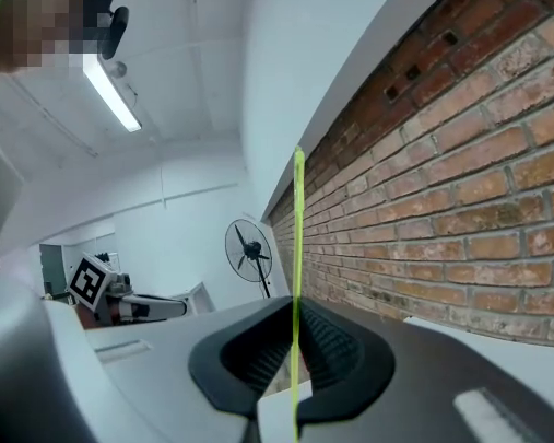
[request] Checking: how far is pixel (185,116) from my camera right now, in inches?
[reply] 86.1 in
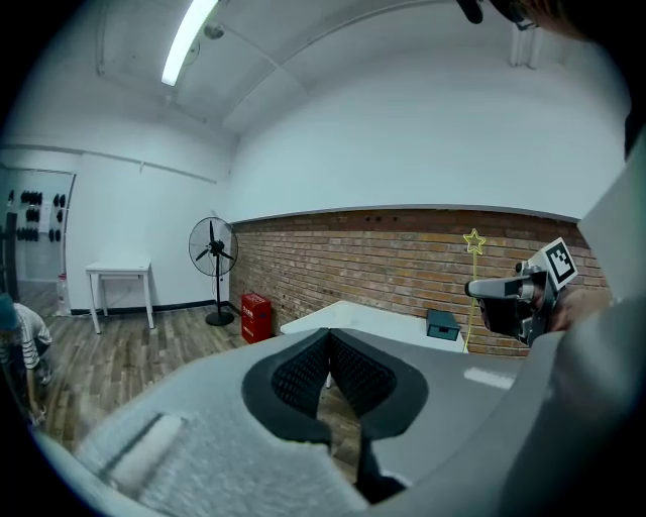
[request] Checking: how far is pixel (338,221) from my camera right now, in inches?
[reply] 47.0 in
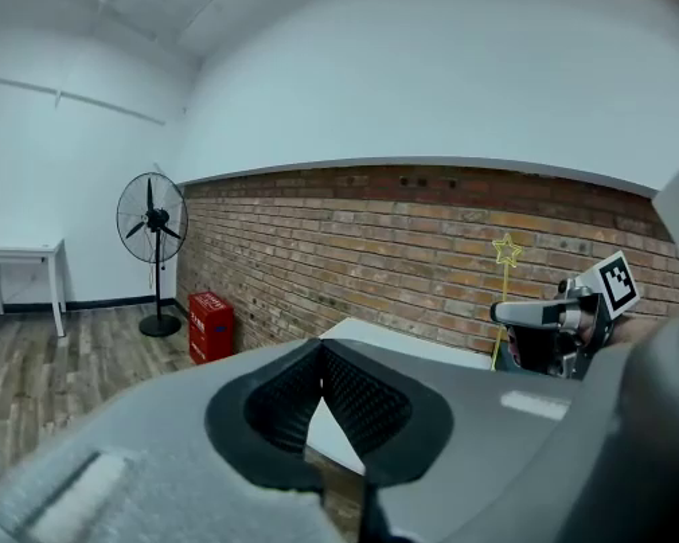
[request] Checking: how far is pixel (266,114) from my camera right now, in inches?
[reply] 36.2 in
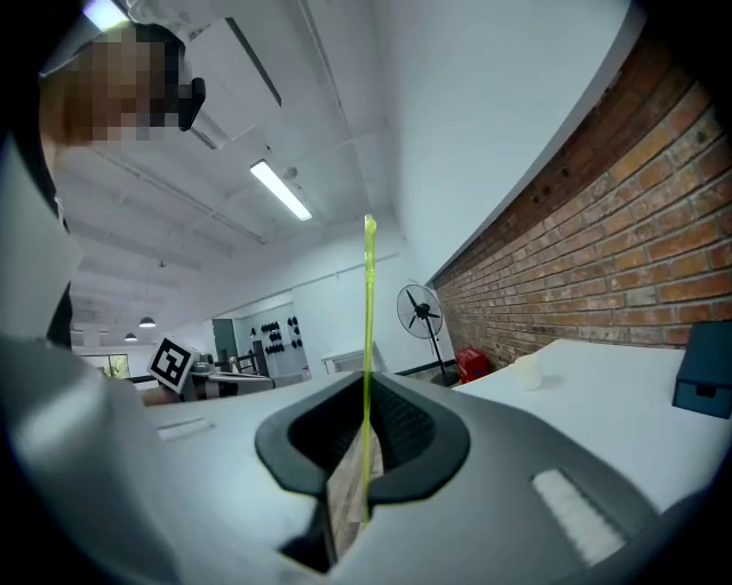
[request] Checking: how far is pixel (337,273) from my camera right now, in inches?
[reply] 125.8 in
